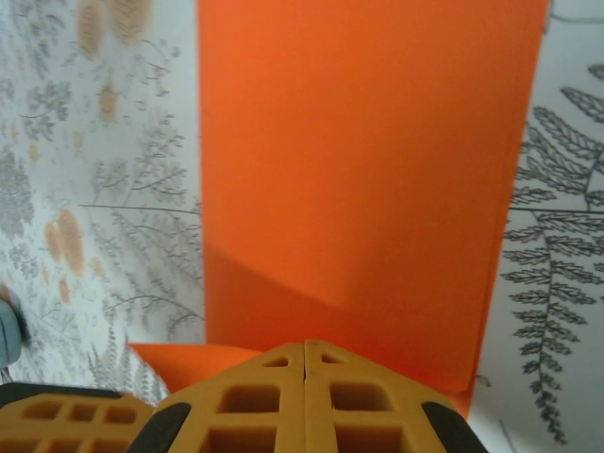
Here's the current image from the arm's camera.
* **shallower of the spot at pixel (253, 80) and the spot at pixel (315, 380):** the spot at pixel (315, 380)
* **distance the spot at pixel (578, 179) to the paper at (359, 160):** 4.6 cm
* **the paper at (359, 160) depth value:** 9.4 cm
* **camera depth of the spot at pixel (578, 179):** 6.6 cm
* **the spot at pixel (563, 117) distance to camera:** 6.6 cm
* **the spot at pixel (518, 321) or the spot at pixel (176, 86) in front:** the spot at pixel (518, 321)
* **the spot at pixel (475, 141) z-depth:** 7.6 cm
* **3D dist the spot at pixel (315, 380) to the spot at pixel (475, 141):** 5.8 cm
